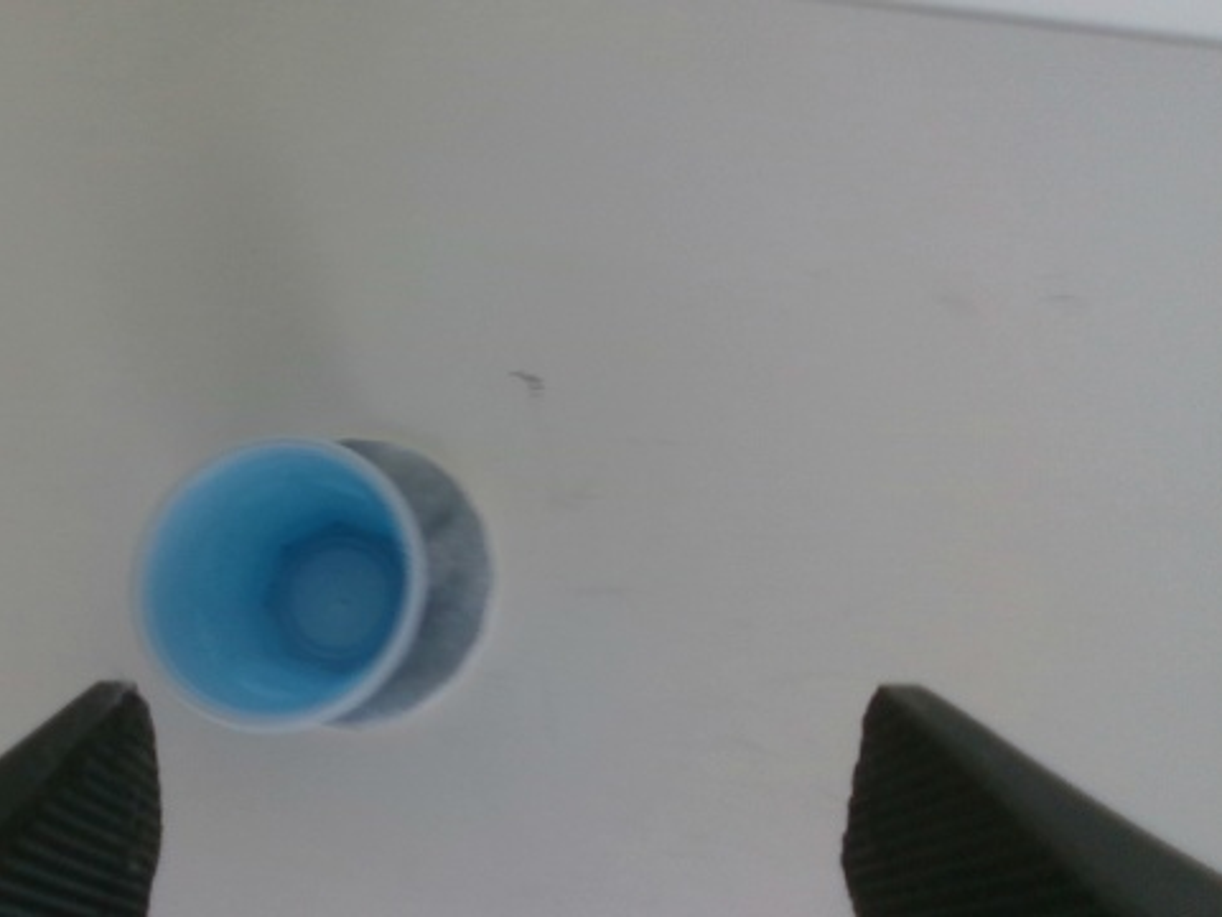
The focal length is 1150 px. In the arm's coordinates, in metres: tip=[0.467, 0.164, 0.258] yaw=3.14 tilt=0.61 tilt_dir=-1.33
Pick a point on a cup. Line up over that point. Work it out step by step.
Cup: pixel (283, 584)
Going straight down, the gripper lands at: (597, 745)
Error right in the picture ≈ -0.095 m
Error up in the picture ≈ 0.048 m
Picture right, in the arm's axes = (cos(yaw), sin(yaw)) = (cos(3.14), sin(3.14)) = (-1.000, 0.002)
Picture up, in the arm's axes = (-sin(yaw), cos(yaw)) = (-0.002, -1.000)
Move = error right × picture right + error up × picture up = -0.095 × (-1.000, 0.002) + 0.048 × (-0.002, -1.000) = (0.095, -0.048) m
Goal = tip + move = (0.467, 0.164) + (0.095, -0.048) = (0.562, 0.116) m
Distance to move = √(0.095² + (-0.048)²) = 0.106 m
Already lined up (within 0.02 m)? 0.106 ≥ 0.02, so no
